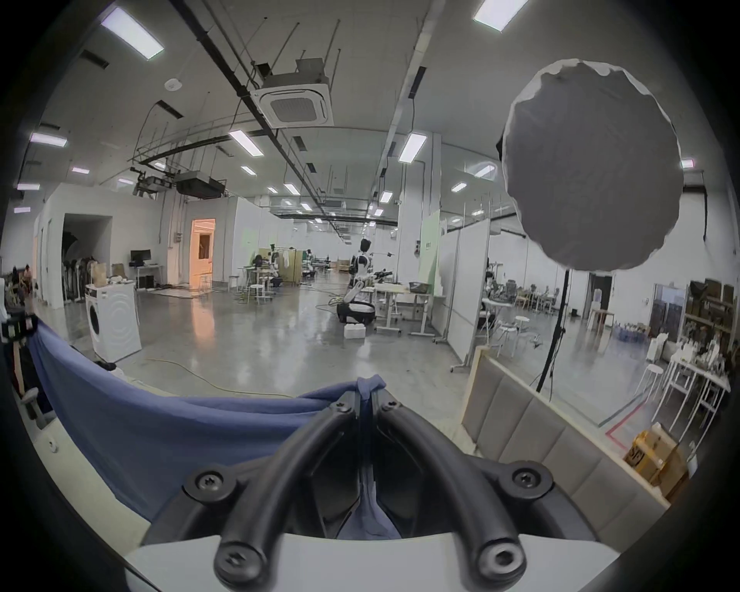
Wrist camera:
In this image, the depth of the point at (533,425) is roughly 0.46 m.
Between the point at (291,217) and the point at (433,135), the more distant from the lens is the point at (291,217).
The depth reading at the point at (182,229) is 5.18 m.
